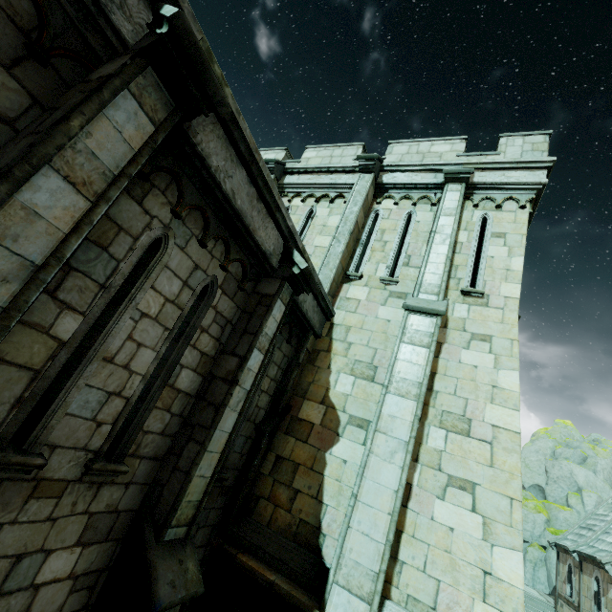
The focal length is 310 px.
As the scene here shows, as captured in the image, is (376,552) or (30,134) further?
(376,552)

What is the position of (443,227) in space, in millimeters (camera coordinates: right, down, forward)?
(3547, -2039, 7910)

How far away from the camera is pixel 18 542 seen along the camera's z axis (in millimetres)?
2740

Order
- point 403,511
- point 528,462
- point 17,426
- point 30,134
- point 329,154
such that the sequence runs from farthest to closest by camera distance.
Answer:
point 528,462 → point 329,154 → point 403,511 → point 17,426 → point 30,134

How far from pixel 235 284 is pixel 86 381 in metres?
2.33

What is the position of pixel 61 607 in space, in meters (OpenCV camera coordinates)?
(-2.51, 3.09, 3.14)

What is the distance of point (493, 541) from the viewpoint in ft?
15.4

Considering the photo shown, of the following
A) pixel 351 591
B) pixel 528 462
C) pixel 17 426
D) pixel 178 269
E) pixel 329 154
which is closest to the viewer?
pixel 17 426

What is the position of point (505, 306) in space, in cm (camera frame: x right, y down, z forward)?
(439, 1, 674)

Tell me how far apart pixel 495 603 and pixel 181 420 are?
5154mm

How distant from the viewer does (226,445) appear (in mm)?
4488

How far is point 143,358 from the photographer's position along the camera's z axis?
3.57 meters

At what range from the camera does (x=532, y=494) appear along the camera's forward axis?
31.4 metres

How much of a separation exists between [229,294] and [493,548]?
18.3 feet

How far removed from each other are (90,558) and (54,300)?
2914mm

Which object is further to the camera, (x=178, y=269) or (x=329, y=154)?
(x=329, y=154)

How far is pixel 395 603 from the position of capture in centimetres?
459

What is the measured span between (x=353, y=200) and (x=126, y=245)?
23.6ft

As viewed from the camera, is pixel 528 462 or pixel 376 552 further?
pixel 528 462

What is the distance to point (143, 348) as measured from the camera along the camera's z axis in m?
3.55

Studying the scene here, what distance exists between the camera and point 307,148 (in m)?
11.8

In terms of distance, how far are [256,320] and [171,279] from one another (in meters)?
1.50

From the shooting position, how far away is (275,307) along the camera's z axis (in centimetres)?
508
